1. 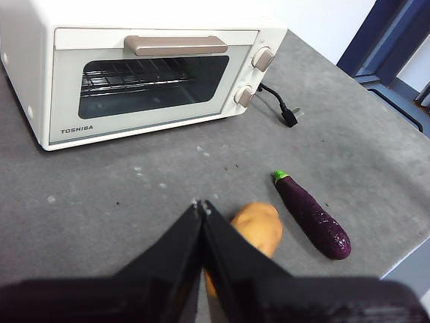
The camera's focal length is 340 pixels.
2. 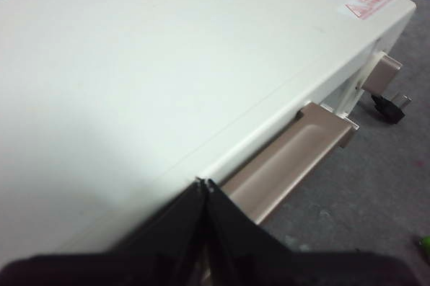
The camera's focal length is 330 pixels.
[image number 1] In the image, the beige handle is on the left.
